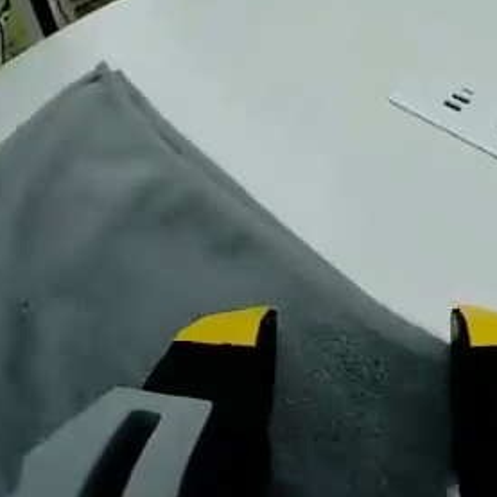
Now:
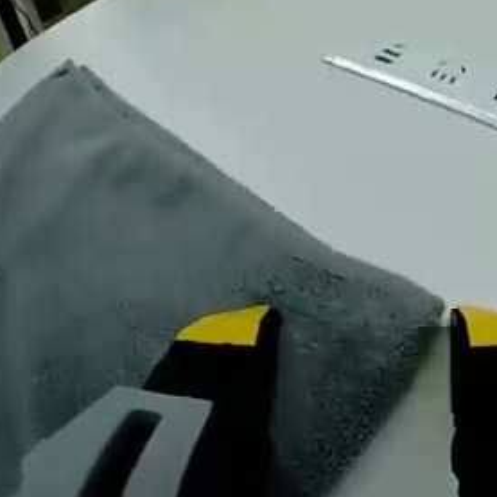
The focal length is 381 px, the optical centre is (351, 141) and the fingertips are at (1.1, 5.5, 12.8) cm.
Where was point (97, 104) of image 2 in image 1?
[133, 118]
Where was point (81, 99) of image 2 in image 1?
[115, 110]
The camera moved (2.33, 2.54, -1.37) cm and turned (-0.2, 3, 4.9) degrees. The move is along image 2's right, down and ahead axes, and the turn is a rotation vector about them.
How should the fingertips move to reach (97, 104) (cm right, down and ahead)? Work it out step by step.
In image 1: (133, 118)
Lens distortion: too large to triangulate
Estimated depth ≈ 23.2 cm
Right of the camera ≈ -18.6 cm
Down from the camera ≈ -2.7 cm
Offset = (right, down, depth) - fingertips = (-18.6, -2.7, 23.2) - (1.1, 5.5, 12.8) = (-19.7, -8.2, 10.4) cm
Would closing now pinch that exact spot? no
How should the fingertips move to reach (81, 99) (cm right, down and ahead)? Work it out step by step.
In image 1: (115, 110)
Lens distortion: too large to triangulate
Estimated depth ≈ 24.2 cm
Right of the camera ≈ -21.2 cm
Down from the camera ≈ -3.3 cm
Offset = (right, down, depth) - fingertips = (-21.2, -3.3, 24.2) - (1.1, 5.5, 12.8) = (-22.3, -8.8, 11.4) cm
Would closing now pinch that exact spot? no
